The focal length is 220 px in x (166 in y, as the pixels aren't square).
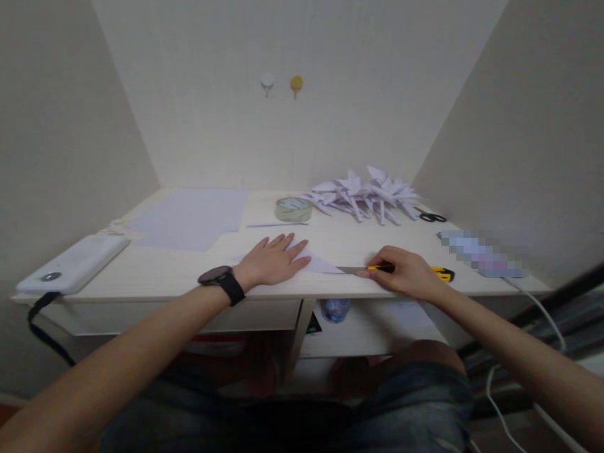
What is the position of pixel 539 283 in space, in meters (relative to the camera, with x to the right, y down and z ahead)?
(0.385, 0.123, 0.397)

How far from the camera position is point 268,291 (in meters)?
0.34

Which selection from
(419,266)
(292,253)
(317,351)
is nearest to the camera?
(419,266)

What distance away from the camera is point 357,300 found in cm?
64.4

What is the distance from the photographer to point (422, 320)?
2.066 feet

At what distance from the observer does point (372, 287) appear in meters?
0.36

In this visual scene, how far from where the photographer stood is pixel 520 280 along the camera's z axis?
0.40m

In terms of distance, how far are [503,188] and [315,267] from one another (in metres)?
0.45

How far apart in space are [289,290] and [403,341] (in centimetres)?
45.2

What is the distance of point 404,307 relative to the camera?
65.3 centimetres

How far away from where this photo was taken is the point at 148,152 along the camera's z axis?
563 mm

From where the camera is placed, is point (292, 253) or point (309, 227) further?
point (309, 227)

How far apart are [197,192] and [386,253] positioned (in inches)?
21.40

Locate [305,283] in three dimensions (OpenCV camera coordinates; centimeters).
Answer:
(0.3, 11.9, 35.5)

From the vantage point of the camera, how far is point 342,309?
617 millimetres

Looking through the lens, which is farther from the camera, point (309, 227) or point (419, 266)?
point (309, 227)

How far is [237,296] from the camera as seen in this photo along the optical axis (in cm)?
28.9

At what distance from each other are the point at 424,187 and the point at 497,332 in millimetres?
522

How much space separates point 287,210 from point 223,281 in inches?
10.96

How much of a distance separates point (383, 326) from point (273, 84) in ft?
2.79

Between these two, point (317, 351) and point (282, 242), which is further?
point (317, 351)

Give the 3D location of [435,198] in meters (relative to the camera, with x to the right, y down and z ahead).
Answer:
(0.360, -0.102, 0.636)

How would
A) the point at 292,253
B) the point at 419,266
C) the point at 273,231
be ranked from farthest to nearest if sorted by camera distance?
the point at 273,231 → the point at 292,253 → the point at 419,266
